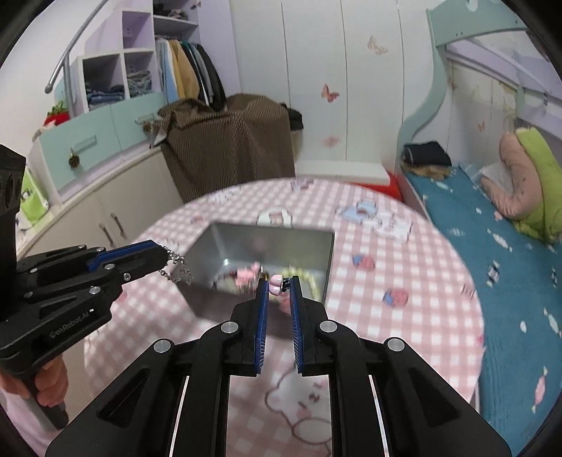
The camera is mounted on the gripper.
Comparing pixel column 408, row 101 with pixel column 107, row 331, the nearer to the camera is pixel column 107, row 331.
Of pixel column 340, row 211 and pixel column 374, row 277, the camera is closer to pixel column 374, row 277.
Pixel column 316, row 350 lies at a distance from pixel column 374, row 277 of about 21 cm.
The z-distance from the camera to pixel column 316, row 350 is 7 cm.
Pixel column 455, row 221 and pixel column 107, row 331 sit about 117 cm from each other.
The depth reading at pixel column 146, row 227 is 86 cm.
